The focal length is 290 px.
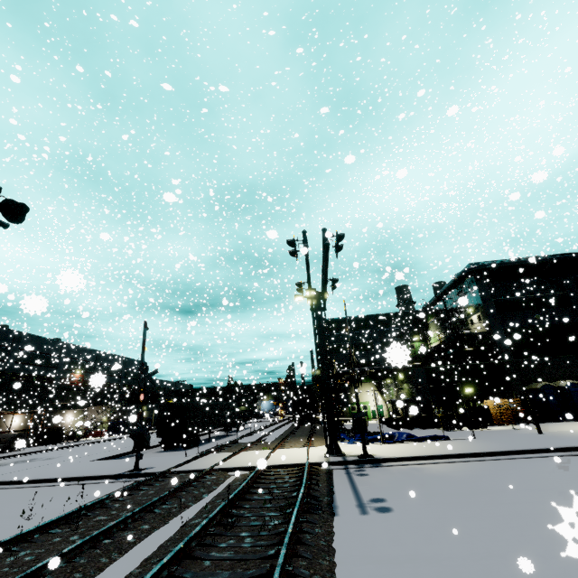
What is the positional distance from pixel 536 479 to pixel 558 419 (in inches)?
763

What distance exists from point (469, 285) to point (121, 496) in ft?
110

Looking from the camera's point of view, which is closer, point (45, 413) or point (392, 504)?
point (392, 504)

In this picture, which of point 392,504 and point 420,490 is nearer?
point 392,504

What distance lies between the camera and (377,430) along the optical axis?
2691 centimetres

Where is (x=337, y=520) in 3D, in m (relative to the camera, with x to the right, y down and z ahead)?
(1.19, 5.73, 7.14)

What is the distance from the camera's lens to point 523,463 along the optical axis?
11344 millimetres

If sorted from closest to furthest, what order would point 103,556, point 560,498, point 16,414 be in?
point 103,556 → point 560,498 → point 16,414

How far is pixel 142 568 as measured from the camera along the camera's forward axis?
5.48 meters

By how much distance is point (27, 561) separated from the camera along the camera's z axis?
605 cm

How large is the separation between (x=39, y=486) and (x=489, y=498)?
18.5 metres

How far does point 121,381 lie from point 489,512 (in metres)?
68.6

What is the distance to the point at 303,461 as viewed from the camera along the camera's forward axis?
13500 mm

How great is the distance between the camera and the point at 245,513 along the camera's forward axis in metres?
7.88

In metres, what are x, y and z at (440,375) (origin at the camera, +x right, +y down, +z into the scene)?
(13.92, 7.94, 26.59)

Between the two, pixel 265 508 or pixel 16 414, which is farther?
pixel 16 414

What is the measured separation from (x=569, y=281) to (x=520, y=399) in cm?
1401

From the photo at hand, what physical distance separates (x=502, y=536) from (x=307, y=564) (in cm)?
399

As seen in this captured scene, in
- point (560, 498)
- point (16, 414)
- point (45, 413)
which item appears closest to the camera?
point (560, 498)

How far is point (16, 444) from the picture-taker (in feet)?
16.2

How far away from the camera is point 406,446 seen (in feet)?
51.4

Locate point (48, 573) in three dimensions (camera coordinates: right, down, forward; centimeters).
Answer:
(-456, 538, 547)

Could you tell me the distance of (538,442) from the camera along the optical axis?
14.1 meters
